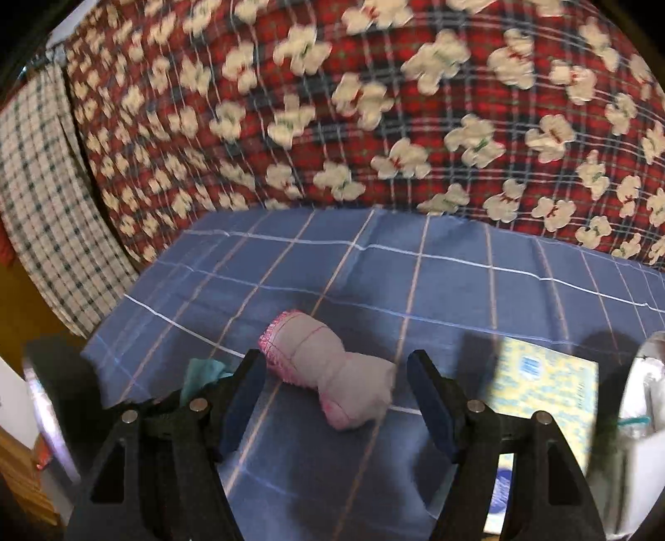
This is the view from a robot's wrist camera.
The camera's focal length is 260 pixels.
Prompt: Which is further off, the teal cloth near 204,373 or point 306,277? Format: JSON
Response: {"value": "point 306,277"}

Prompt: Guess how far point 151,174 is from the lens. (Unit: inches) Roughly is fine. Format: JSON
Response: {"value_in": 19}

Prompt: So how far away from us is point 254,172 in this picture? (Unit: inches) Roughly is fine. Format: JSON
Response: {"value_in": 15}

